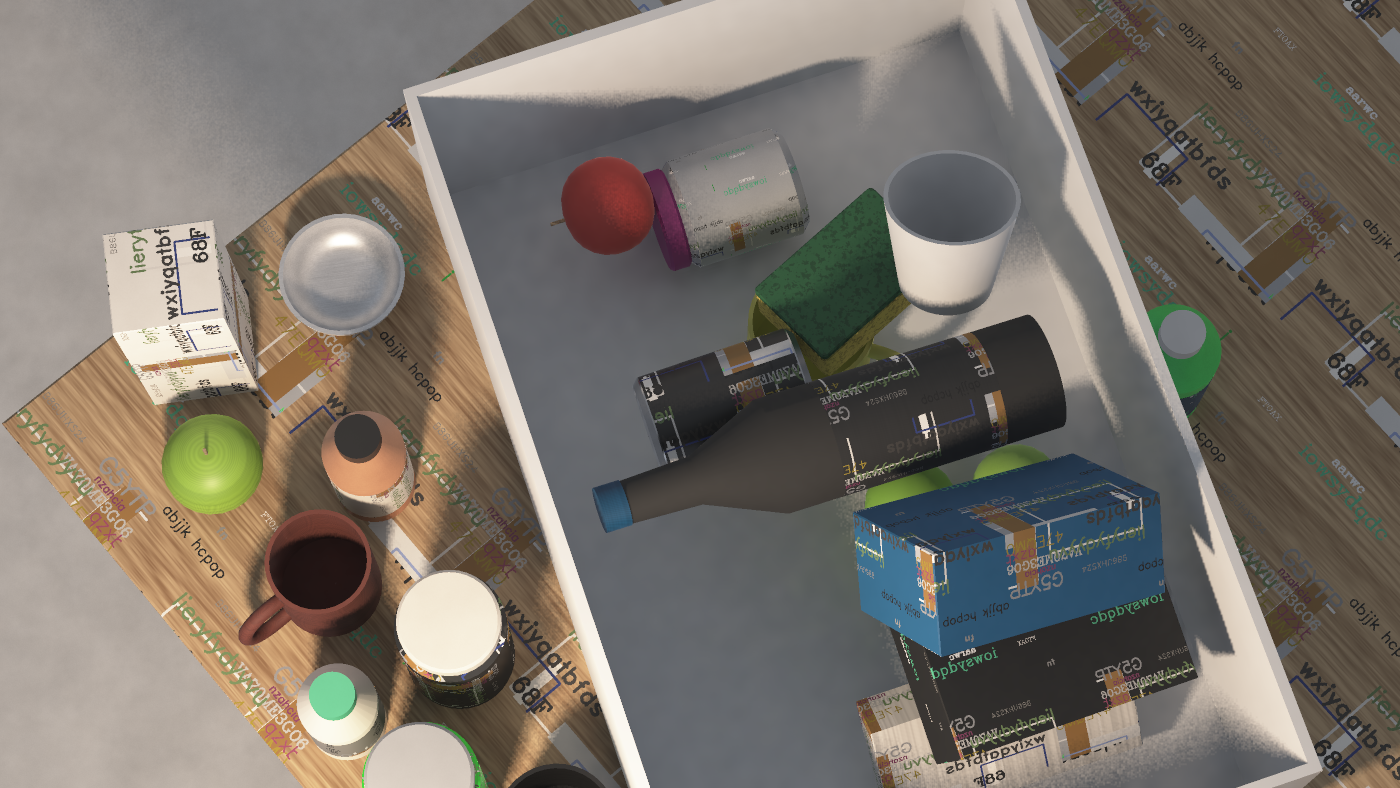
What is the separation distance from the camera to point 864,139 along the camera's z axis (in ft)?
8.296

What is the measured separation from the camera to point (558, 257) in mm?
2507

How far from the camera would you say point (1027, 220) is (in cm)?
251.4

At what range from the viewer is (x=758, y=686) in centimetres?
243.2

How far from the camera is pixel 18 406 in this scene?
3322 millimetres

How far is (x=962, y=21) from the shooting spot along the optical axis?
2.525 m

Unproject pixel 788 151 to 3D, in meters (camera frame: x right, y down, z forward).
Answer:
(0.060, -0.165, 2.452)

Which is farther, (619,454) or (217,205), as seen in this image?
(217,205)

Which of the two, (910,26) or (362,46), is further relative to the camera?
(362,46)

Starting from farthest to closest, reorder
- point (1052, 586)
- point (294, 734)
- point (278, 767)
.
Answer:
point (278, 767), point (294, 734), point (1052, 586)

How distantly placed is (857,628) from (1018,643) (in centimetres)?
19.8

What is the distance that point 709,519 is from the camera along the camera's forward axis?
2.461m

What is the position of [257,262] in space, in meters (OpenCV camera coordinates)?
(-0.309, -0.092, 2.509)

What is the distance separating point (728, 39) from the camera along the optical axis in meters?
2.404

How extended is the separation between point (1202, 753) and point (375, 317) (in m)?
0.639

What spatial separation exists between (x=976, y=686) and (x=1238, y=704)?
20.2 centimetres

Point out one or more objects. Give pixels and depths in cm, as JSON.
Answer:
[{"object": "cup", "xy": [949, 228], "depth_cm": 235.2}]

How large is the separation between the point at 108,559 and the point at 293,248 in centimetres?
87.5
